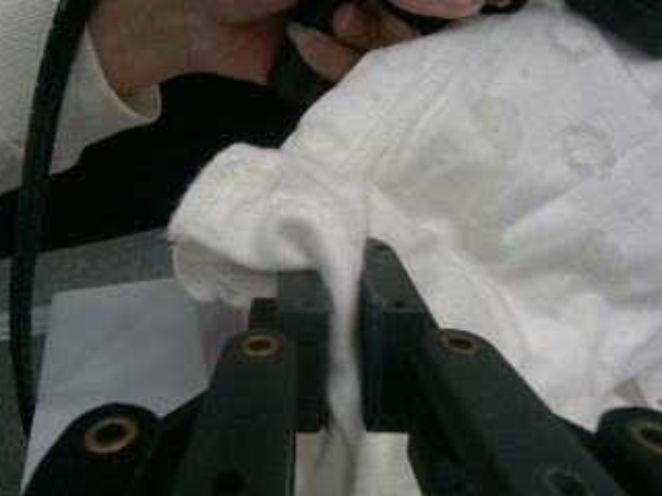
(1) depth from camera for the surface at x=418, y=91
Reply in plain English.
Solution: Around 6.1 inches.
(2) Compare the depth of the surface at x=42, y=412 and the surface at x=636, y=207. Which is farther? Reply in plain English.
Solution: I think the surface at x=42, y=412.
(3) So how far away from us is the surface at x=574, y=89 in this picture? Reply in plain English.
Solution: Around 6.4 inches.
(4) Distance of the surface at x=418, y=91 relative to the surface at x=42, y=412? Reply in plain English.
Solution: ~10.7 inches
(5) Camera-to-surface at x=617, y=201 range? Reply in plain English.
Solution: The surface at x=617, y=201 sits about 6.2 inches away.
